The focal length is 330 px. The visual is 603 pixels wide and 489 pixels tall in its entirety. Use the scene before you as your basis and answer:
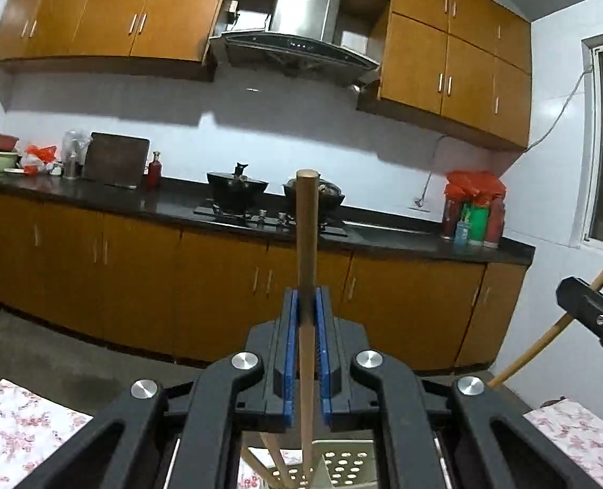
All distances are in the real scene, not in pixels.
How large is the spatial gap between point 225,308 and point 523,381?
5.773 ft

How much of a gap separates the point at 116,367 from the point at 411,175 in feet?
6.728

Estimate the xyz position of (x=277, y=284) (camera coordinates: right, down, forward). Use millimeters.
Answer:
(-108, 180, 1449)

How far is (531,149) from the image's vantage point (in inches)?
66.15

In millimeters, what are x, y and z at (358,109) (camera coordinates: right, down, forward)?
(352, -831, 1881)

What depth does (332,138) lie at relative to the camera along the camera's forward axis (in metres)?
1.901

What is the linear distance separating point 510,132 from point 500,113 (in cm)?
14.4

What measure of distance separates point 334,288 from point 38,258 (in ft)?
4.907

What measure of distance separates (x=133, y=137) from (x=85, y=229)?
2.420 ft

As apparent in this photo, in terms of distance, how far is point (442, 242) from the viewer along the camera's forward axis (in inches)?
71.84

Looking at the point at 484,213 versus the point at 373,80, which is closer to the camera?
the point at 373,80

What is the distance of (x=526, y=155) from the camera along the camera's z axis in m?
1.731

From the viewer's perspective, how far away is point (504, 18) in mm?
1476

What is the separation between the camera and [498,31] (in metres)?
1.497

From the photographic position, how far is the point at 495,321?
5.600 ft

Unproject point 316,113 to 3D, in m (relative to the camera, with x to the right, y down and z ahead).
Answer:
(0.088, -0.784, 1.855)

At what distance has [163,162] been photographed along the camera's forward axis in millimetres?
1781

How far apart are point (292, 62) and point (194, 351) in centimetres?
156.2

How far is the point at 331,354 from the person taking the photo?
8.6 centimetres

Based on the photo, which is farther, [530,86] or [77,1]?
[530,86]
